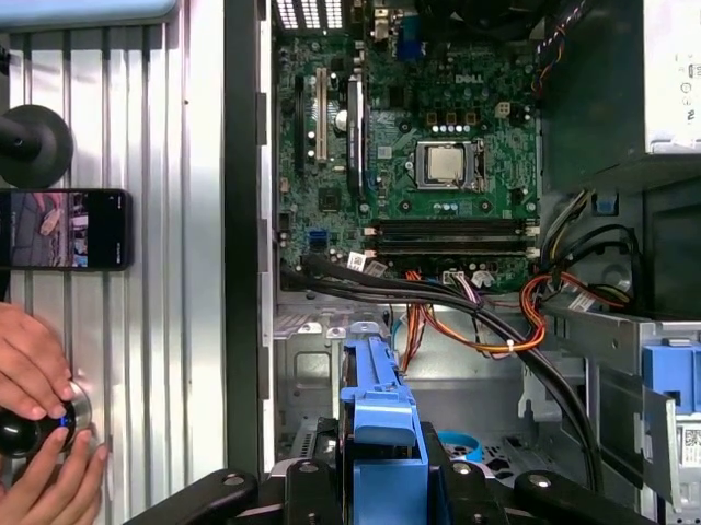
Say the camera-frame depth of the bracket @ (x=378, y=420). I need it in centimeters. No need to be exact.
12
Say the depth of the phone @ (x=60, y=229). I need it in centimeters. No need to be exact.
41
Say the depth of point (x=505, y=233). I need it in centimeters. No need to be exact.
40
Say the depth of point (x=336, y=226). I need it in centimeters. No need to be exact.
41
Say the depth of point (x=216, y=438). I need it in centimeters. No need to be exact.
43
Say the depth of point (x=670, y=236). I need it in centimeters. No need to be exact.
38
